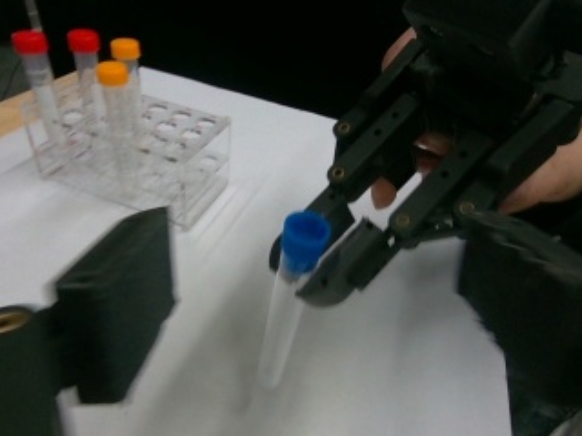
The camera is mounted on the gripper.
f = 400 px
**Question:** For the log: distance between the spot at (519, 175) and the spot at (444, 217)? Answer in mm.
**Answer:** ~30 mm

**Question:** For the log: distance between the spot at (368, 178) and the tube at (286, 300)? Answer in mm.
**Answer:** ~66 mm

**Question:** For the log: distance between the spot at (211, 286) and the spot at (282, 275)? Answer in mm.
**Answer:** ~150 mm

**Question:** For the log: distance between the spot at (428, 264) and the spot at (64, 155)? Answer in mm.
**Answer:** ~327 mm

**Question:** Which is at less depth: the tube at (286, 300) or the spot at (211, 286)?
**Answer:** The tube at (286, 300)

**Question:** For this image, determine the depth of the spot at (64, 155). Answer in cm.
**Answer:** ~33.3 cm

